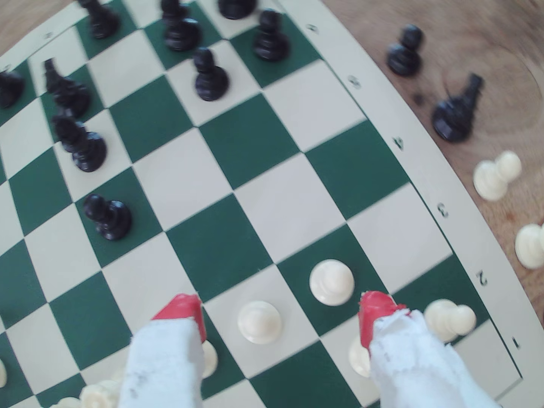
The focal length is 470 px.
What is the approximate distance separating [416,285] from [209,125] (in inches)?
4.84

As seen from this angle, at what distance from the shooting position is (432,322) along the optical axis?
0.192 m

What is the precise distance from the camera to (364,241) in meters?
0.206

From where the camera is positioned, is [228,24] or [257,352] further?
[228,24]

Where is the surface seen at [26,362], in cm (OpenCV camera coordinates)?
(-13.1, 8.0, 19.1)

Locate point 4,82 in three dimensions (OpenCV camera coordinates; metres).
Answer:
(-0.162, -0.072, 0.217)

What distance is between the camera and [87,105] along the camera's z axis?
0.225m

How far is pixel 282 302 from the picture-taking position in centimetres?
20.0

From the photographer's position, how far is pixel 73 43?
0.238m

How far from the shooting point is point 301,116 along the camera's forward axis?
8.72 inches

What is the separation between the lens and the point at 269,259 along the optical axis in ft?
0.671

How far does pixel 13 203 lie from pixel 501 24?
0.998 ft

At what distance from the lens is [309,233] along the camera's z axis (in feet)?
0.680

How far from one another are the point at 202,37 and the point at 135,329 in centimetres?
15.3

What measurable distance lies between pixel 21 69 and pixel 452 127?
0.255m

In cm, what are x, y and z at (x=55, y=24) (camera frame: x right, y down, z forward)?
(-14.4, -11.6, 24.4)

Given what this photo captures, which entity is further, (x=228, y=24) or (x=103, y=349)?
(x=228, y=24)

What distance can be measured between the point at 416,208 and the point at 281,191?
6.3cm

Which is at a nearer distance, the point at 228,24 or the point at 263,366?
the point at 263,366

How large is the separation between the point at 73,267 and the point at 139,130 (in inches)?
2.99

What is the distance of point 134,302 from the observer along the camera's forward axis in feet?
0.656
